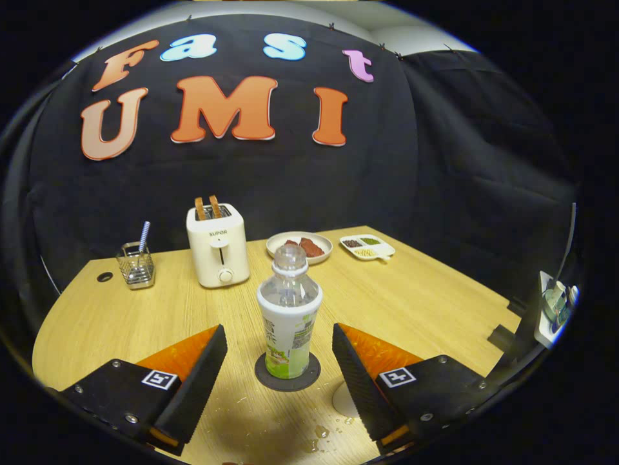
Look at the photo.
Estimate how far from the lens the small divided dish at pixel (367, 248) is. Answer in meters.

0.609

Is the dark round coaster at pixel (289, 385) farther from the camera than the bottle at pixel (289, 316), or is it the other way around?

dark round coaster

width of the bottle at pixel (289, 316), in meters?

0.046

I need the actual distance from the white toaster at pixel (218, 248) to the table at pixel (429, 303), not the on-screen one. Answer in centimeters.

47.8

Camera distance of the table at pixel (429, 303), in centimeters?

36.7

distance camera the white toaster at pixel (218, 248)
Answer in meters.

0.396

